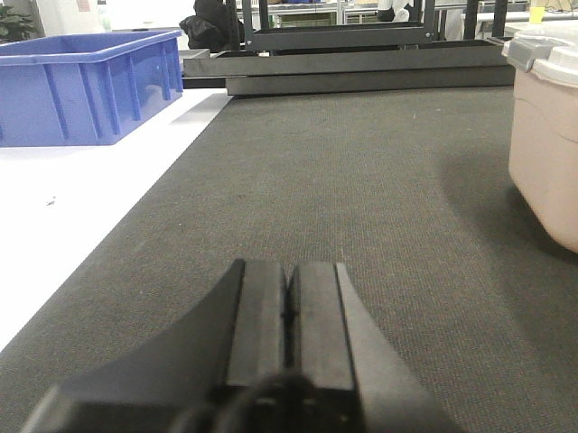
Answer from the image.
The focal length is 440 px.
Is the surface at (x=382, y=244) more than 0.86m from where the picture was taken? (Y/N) N.
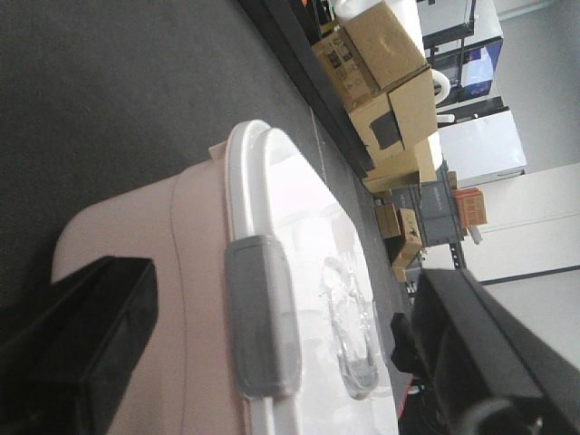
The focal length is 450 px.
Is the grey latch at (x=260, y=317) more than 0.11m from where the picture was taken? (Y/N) Y.
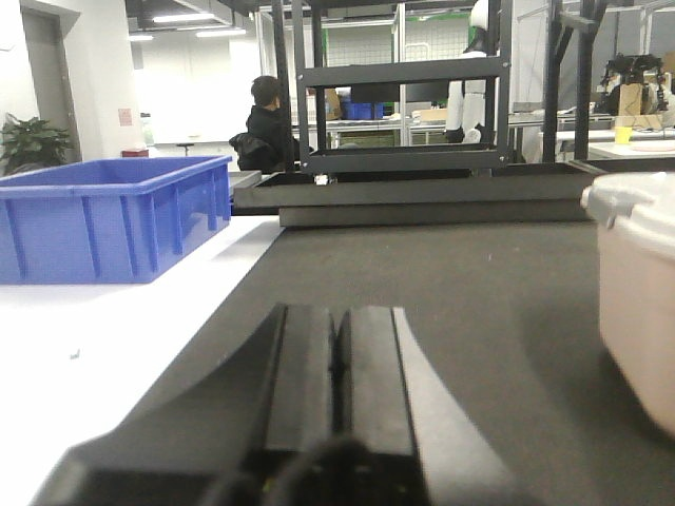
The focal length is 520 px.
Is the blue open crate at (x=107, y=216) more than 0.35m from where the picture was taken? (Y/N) Y.
